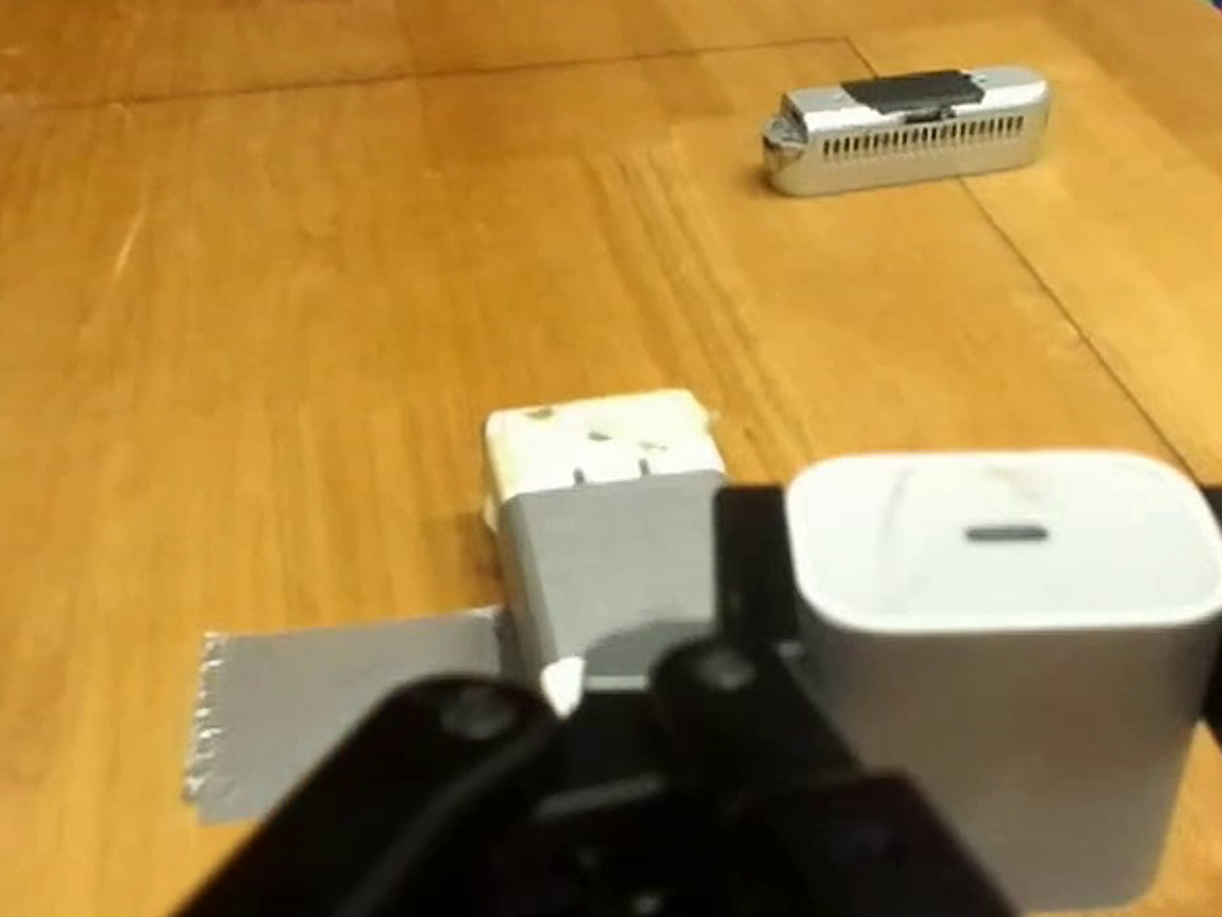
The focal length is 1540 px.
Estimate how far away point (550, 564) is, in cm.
27.2
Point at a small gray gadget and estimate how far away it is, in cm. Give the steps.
Position in the image: (913, 127)
Endpoints: (764, 148), (1048, 109)
Span in pixels = √((1048 - 764)² + (148 - 109)²) = 287 px
True span ≈ 8.7 cm
Depth = focal length × true span / span in pixels = 1540 × 8.7 / 287 = 46.7 cm
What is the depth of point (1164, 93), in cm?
51.5
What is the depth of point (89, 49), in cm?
53.2
